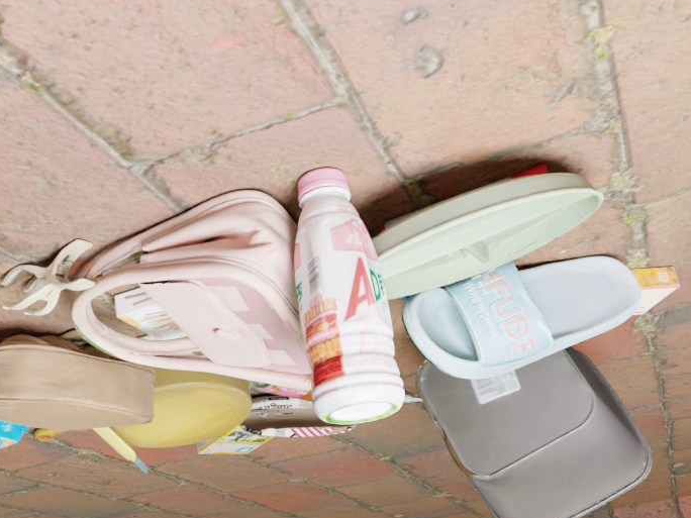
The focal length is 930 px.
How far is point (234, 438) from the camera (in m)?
1.37
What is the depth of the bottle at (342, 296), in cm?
71.0
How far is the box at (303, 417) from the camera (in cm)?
126.9
